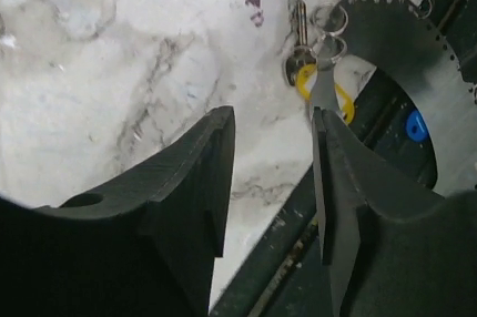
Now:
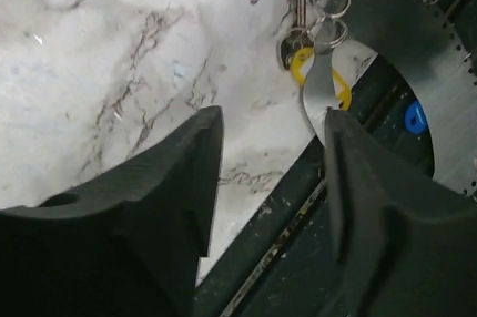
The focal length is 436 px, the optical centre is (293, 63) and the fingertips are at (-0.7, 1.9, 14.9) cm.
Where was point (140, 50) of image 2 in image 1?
[155, 74]
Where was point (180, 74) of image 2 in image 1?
[193, 95]
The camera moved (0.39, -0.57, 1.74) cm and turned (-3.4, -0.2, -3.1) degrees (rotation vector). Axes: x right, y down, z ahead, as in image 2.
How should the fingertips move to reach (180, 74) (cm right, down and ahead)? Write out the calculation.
In image 1: (193, 95)
Lens distortion: small
Corrected for the turn = (193, 95) rotated by (3.4, 0.2, 3.1) degrees = (194, 64)
Parallax in x = 194 - 180 = 14 px
Pixels from centre = 194 - 293 = -99 px
Depth = (focal length × move right - pixels from centre × move ahead) / parallax = (436 × 0.39 - (-99) × 1.74) / 14 = (170.04 - (-172.26)) / 14 = 342.3 / 14 = 24.4 cm
Right of the camera = (x - centre x) × depth / focal length = (180 - 293) × 24.4 / 436 = -6.3 cm
Down from the camera = (y - centre y) × depth / focal length = (74 - 63) × 24.4 / 436 = 0.6 cm
From the fingertips = (right, down, depth) - fingertips = (-6.3, 0.6, 24.4) - (-0.7, 1.9, 14.9) = (-5.6, -1.3, 9.5) cm
Is that point where the fingertips would close? no
